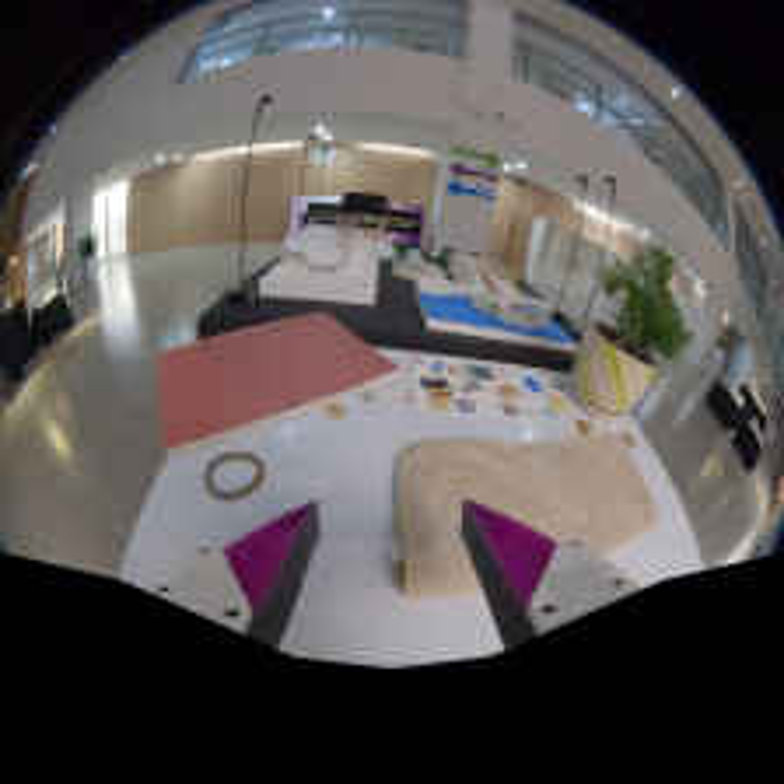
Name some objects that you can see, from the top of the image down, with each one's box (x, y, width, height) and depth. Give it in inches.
- black microphone stand: [224, 94, 49, 207], 29.9 in
- blue folder: [416, 290, 162, 53], 30.9 in
- red book: [158, 312, 241, 143], 17.3 in
- striped plant pot: [574, 322, 84, 94], 17.5 in
- sticker sheet: [410, 354, 164, 66], 20.1 in
- beige knitted cloth: [396, 434, 262, 164], 12.9 in

